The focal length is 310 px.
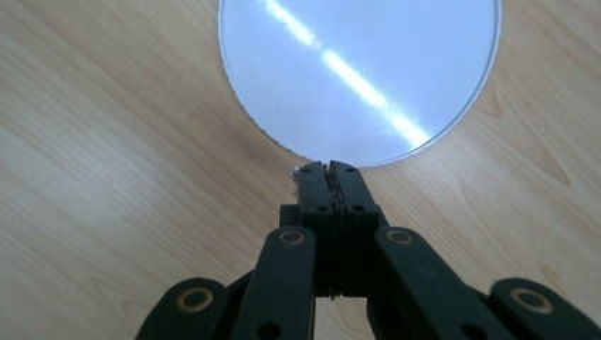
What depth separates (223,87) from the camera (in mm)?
202

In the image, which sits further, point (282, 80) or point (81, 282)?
point (81, 282)

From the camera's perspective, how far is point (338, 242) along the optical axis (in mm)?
83

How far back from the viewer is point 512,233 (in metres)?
0.22

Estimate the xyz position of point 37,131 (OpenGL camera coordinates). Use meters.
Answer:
(-0.179, 0.026, -0.209)

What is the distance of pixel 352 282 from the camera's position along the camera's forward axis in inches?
3.25

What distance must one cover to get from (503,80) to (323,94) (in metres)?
0.12

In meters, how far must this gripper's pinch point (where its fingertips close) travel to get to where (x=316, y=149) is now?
0.09

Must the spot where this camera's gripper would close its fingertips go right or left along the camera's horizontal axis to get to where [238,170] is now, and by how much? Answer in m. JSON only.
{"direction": "left", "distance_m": 0.051}

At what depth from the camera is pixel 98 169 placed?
0.21 m

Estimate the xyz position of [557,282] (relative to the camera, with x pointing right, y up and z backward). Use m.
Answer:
(0.187, -0.082, -0.222)

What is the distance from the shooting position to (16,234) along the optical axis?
0.22m

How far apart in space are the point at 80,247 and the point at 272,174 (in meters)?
0.15

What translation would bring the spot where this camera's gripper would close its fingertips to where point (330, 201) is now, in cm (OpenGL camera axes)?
(0.0, -0.3, 2.3)

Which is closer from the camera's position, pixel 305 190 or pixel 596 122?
pixel 305 190

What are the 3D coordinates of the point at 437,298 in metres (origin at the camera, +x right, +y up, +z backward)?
(0.023, -0.022, -0.052)

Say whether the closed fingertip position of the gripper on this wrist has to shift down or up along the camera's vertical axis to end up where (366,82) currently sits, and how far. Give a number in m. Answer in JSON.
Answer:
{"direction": "up", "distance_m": 0.061}

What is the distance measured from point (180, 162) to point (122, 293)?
0.370ft

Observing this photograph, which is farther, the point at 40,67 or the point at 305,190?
the point at 40,67

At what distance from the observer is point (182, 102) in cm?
20.4

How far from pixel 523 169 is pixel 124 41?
0.914 feet

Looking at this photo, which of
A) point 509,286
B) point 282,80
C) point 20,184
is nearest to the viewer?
point 509,286

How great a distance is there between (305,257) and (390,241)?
0.02m

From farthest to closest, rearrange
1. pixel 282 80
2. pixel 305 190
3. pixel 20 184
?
pixel 20 184
pixel 282 80
pixel 305 190

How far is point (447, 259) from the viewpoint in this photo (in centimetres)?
22.1

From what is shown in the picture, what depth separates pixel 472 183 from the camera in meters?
0.21

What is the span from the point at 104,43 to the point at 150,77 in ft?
0.12
